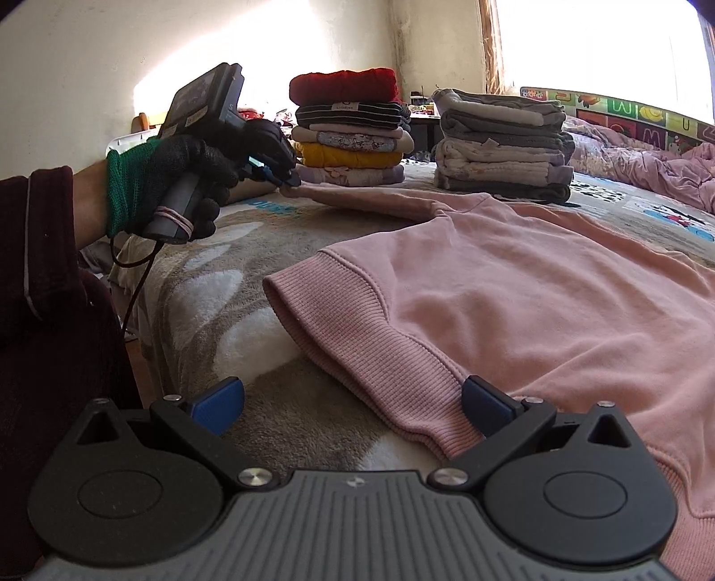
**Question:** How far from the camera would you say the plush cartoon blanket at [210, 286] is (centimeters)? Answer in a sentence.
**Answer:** The plush cartoon blanket at [210, 286] is at a depth of 25.2 centimetres.

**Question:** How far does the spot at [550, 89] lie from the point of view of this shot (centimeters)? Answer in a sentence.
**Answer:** Along the camera's viewing axis, the spot at [550, 89] is 128.3 centimetres out.

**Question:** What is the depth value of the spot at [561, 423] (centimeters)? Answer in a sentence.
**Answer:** Seen from the camera, the spot at [561, 423] lies at a depth of 7.3 centimetres.

